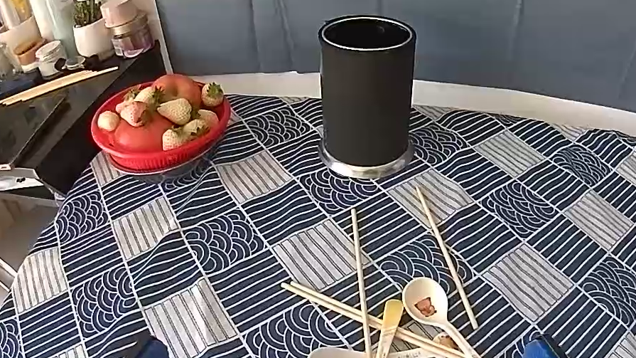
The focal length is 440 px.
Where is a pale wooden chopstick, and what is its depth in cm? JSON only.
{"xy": [445, 252], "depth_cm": 43.0}
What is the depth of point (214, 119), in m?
0.505
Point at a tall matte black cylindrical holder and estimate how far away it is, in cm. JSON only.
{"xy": [366, 53], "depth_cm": 40.9}
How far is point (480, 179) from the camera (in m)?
0.510
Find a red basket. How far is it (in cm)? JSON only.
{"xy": [129, 159], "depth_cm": 45.1}
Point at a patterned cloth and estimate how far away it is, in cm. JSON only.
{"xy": [611, 243], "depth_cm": 43.1}
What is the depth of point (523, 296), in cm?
39.2
